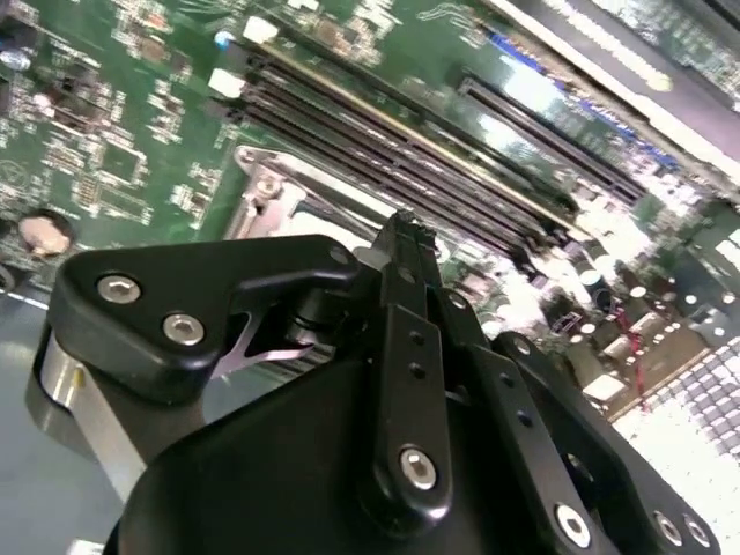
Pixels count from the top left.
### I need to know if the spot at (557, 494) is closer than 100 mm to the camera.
Yep.

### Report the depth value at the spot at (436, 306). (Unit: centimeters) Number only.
11.8

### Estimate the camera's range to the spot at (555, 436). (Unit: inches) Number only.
3.8

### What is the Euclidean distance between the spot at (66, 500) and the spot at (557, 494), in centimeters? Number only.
36.0

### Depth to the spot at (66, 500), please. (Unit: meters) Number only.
0.311

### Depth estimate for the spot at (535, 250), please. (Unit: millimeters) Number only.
196

